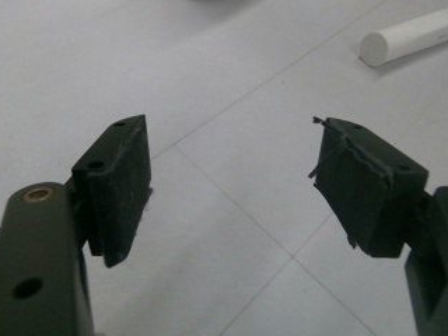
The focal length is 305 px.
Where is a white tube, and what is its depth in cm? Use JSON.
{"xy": [411, 37], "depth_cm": 22.1}
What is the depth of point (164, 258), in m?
0.148
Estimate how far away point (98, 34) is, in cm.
24.1
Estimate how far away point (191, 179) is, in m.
0.172
